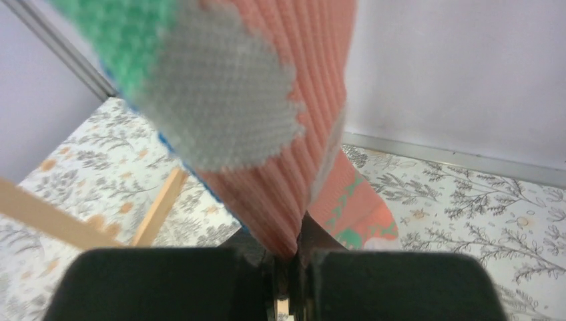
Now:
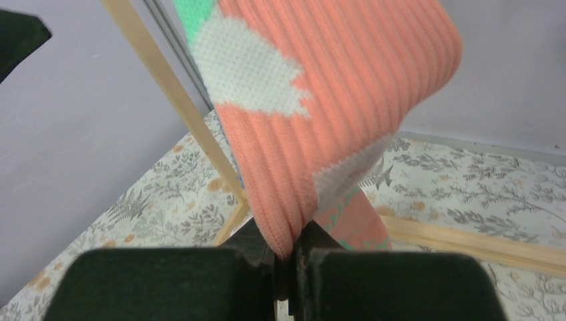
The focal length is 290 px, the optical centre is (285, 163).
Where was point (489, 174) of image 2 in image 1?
[481, 208]
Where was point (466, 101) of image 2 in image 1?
[447, 97]
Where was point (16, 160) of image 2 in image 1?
out of view
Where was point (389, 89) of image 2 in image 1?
moved
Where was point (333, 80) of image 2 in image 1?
moved
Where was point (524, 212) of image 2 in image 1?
[540, 276]
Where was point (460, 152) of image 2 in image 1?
[438, 170]
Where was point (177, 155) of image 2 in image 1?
[46, 176]
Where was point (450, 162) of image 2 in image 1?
[425, 188]
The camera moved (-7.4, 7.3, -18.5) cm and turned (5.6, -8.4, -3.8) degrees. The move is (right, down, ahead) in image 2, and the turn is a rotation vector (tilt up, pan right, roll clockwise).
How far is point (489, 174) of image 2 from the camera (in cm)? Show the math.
Match in image 1: (481, 208)
Lens distortion: small
With the camera's turn undone = (481, 208) rotated by (-5.6, 8.4, 3.8) degrees = (551, 262)
Shift in y = 262 - 174 = 88 px
Pixels from centre = 262 - 163 = 99 px
Depth = (focal length * move down - pixels from centre * move ahead) / shift = (290 * 7.3 - 99 * (-18.5)) / 88 = (2117 - (-1831.5)) / 88 = 3948.5 / 88 = 44.9 cm
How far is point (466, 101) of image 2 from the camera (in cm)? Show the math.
Match in image 1: (447, 97)
Lens distortion: small
With the camera's turn undone = (447, 97) rotated by (-5.6, 8.4, 3.8) degrees = (508, 134)
Shift in x = 508 - 466 = 42 px
Pixels from centre = 508 - 285 = 223 px
Depth = (focal length * move right - pixels from centre * move ahead) / shift = (290 * (-7.4) - 223 * (-18.5)) / 42 = (-2146 - (-4125.5)) / 42 = 1979.5 / 42 = 47.1 cm
